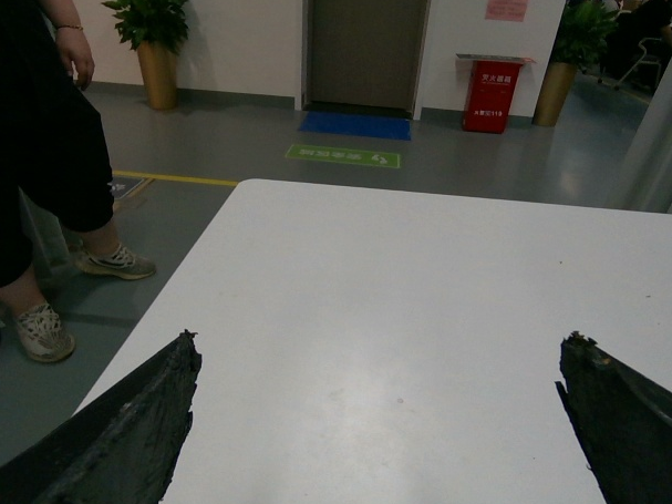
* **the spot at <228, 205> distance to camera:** 66.8 centimetres
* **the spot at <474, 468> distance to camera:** 30.4 centimetres
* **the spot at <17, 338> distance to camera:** 125.1 centimetres
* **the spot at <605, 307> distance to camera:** 48.9 centimetres
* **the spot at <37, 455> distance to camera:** 6.2 centimetres
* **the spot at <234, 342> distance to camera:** 40.7 centimetres
